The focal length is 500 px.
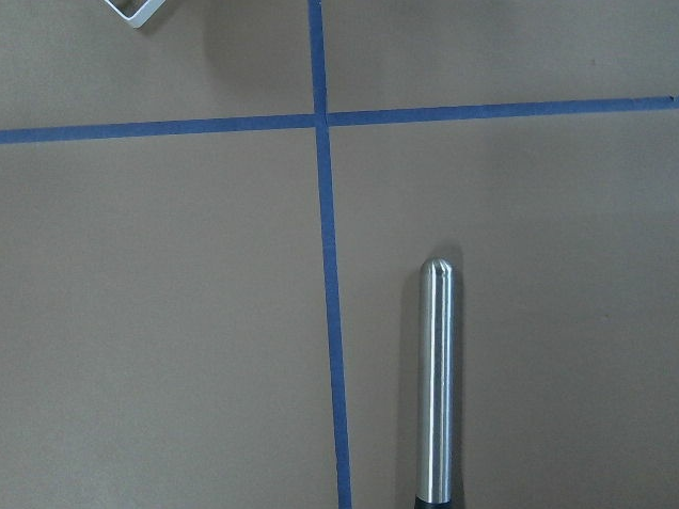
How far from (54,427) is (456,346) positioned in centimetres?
30.3

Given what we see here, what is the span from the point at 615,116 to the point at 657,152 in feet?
0.14

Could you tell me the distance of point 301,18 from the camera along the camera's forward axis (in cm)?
36.0

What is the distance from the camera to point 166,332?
364mm

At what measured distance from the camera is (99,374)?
0.36 metres

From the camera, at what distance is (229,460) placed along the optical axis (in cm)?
36.9

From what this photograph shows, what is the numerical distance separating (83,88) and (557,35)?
34.8 centimetres

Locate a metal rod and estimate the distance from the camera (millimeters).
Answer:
[438, 384], 363 millimeters

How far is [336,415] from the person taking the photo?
0.37 meters

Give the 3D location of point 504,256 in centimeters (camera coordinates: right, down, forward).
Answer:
(12.3, 0.2, 37.2)

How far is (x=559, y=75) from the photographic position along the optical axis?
369 mm

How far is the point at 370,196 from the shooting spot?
36.6cm

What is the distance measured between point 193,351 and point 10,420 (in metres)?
0.14

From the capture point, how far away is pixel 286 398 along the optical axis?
369mm

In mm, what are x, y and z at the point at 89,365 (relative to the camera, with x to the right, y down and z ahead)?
(-183, 81, 362)
